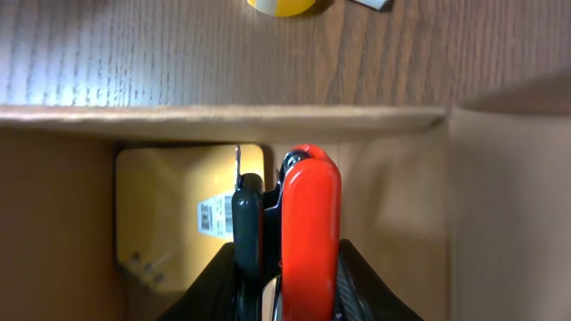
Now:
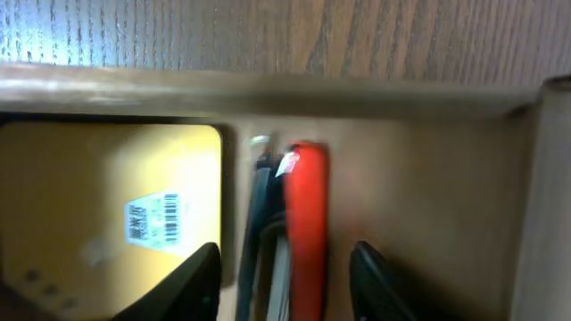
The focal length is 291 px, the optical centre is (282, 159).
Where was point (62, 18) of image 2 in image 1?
[158, 67]
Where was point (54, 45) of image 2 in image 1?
[152, 85]
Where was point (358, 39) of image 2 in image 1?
[366, 72]
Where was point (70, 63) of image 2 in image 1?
[161, 97]
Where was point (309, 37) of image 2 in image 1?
[328, 73]
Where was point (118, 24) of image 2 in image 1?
[193, 69]
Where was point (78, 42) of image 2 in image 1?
[167, 82]
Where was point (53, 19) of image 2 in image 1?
[152, 68]
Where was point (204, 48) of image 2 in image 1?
[251, 83]
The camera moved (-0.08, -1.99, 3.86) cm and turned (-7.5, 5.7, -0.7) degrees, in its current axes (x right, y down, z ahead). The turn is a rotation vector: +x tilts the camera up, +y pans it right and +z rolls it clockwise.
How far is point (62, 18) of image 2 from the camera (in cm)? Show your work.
Same point in image 1: (158, 67)
Lens distortion: small
With the camera's turn undone = (158, 67) rotated by (7.5, -5.7, 0.7) degrees = (116, 15)
Shift in x = 116 - 62 = 54 px
Pixels from centre = 116 - 282 = -166 px
Depth = (focal length * move right - pixels from centre * move ahead) / shift = (291 * (-0.08) - (-166) * 3.86) / 54 = (-23.28 - (-640.76)) / 54 = 617.48 / 54 = 11.4 cm
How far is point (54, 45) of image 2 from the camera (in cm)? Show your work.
Same point in image 1: (152, 85)
Lens distortion: small
With the camera's turn undone = (152, 85) rotated by (7.5, -5.7, 0.7) degrees = (110, 36)
Shift in x = 110 - 54 = 56 px
Pixels from centre = 110 - 282 = -172 px
Depth = (focal length * move right - pixels from centre * move ahead) / shift = (291 * (-0.08) - (-172) * 3.86) / 56 = (-23.28 - (-663.92)) / 56 = 640.64 / 56 = 11.4 cm
